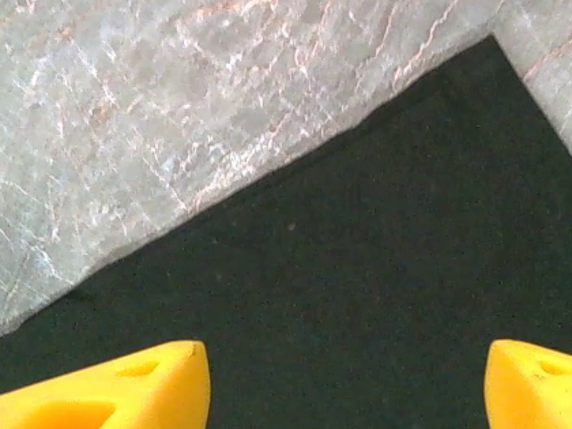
Operator: What distance separates point (108, 191) from the camera?
Options: 0.367 m | 0.169 m | 0.249 m | 0.541 m
Robot: 0.249 m
Operator: Estimate the real-world distance between point (495, 175) and point (108, 191).
Options: 0.319 m | 0.167 m
Robot: 0.167 m
Operator: Which one is more distant from the lens: point (66, 388) or point (204, 315)?
Options: point (204, 315) | point (66, 388)
Robot: point (204, 315)
Operator: depth check: point (495, 175) beyond point (48, 315)?
Options: Yes | No
Robot: No
Operator: I'd like the distance from the camera to point (262, 33).
Options: 1.446 m | 0.759 m | 0.209 m | 0.399 m
Robot: 0.209 m
Operator: From this vantage point, how far off is point (358, 383)?
Options: 0.213 m | 0.339 m | 0.084 m | 0.133 m
Robot: 0.213 m
Operator: What distance separates point (204, 315) from point (48, 315)?
Options: 0.157 m | 0.047 m | 0.086 m
Robot: 0.086 m
